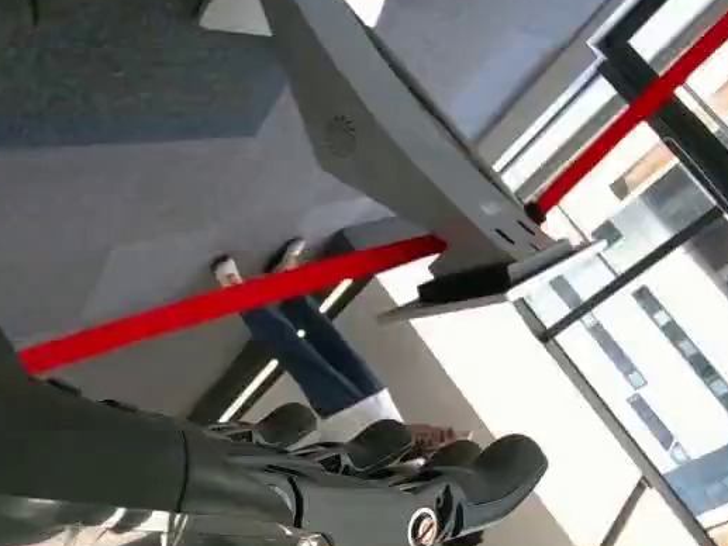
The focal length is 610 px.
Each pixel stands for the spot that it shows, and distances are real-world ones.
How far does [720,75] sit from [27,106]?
3.150m

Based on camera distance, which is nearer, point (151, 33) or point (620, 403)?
point (151, 33)

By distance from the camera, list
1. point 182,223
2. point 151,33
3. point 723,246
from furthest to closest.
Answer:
point 723,246
point 182,223
point 151,33

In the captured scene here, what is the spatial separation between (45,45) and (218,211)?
3.530 ft

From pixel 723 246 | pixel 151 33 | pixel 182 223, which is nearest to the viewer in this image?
pixel 151 33

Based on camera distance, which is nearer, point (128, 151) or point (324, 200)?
point (128, 151)

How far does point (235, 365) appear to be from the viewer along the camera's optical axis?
408.0 centimetres

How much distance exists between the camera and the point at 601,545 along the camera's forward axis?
9.022 ft

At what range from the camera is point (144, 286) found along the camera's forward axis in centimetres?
255.6

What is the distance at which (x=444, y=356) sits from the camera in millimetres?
2965

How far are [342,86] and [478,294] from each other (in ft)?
1.835

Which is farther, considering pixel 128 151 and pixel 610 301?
pixel 610 301

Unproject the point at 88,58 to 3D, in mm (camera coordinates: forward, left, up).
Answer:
(1438, 637, 495)

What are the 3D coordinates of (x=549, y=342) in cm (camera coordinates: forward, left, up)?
(376.1, -116.0, -43.6)

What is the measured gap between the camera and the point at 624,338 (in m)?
3.579

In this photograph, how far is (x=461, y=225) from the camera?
121.4 cm

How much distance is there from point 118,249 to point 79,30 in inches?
39.82

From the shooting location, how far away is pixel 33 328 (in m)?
2.328

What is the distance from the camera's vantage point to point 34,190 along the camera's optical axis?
5.681 feet

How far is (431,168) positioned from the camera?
1.275m

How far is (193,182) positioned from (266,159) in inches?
11.27

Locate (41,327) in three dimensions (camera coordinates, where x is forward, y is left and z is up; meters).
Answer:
(2.350, 1.237, -0.210)

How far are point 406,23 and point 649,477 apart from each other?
279.1 centimetres
